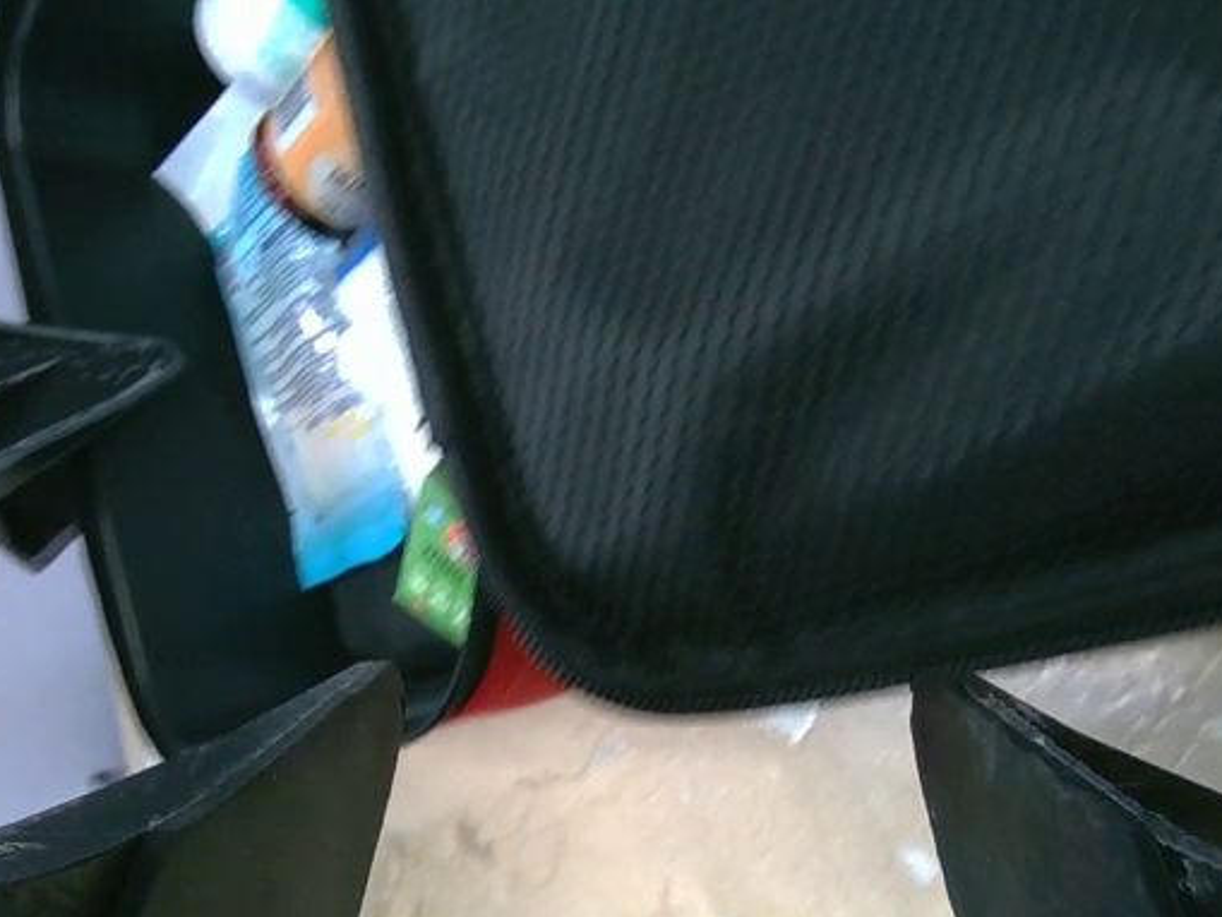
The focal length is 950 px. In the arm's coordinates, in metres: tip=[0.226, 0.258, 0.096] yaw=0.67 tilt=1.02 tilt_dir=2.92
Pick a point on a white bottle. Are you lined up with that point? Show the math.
White bottle: at (260, 27)
Going straight down, the gripper lands at: (651, 682)
Error right in the image ≈ -0.176 m
Error up in the image ≈ 0.152 m
Image right, in the arm's axes = (cos(yaw), sin(yaw)) = (cos(0.67), sin(0.67)) = (0.784, 0.621)
Image up, in the arm's axes = (-sin(yaw), cos(yaw)) = (-0.621, 0.784)
Move = error right × image right + error up × image up = -0.176 × (0.784, 0.621) + 0.152 × (-0.621, 0.784) = (-0.232, 0.010) m
Target = tip + move = (0.226, 0.258) + (-0.232, 0.010) = (-0.006, 0.268) m
Length of the move = √((-0.232)² + 0.010²) = 0.232 m
Lined up (within 0.02 m)? 0.232 ≥ 0.02, so no
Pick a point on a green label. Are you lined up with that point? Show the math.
Green label: at (435, 589)
Going straight down, the gripper lands at: (651, 682)
Error right in the image ≈ -0.113 m
Error up in the image ≈ -0.002 m
Image right, in the arm's axes = (cos(yaw), sin(yaw)) = (cos(0.67), sin(0.67)) = (0.784, 0.621)
Image up, in the arm's axes = (-sin(yaw), cos(yaw)) = (-0.621, 0.784)
Move = error right × image right + error up × image up = -0.113 × (0.784, 0.621) + (-0.002) × (-0.621, 0.784) = (-0.087, -0.072) m
Target = tip + move = (0.226, 0.258) + (-0.087, -0.072) = (0.139, 0.186) m
Length of the move = √((-0.087)² + (-0.072)²) = 0.113 m
Lined up (within 0.02 m)? 0.113 ≥ 0.02, so no
